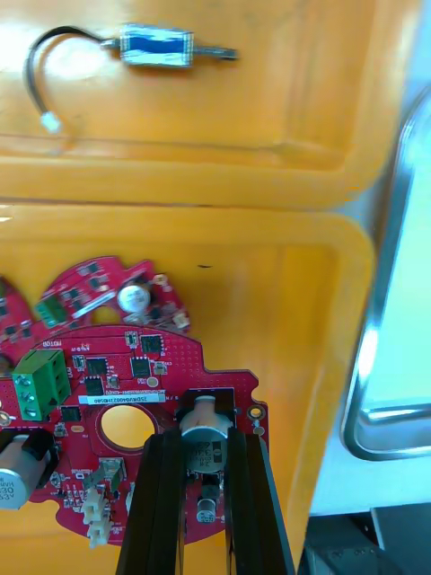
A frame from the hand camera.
[request] If you measured from the camera, would the yellow bin at x=295, y=296 or the metal tray at x=372, y=360 be closer? Reply in plain English.
[reply] The yellow bin.
[request] How far from the camera would you say the surface at x=272, y=157 is? [mm] No need to be exact. Reply in plain English.
[reply] I'd estimate 191 millimeters.
[request] So how far away from us is the surface at x=240, y=344 in this picture? [mm] No need to be exact. Reply in plain English.
[reply] It's 242 millimeters away.
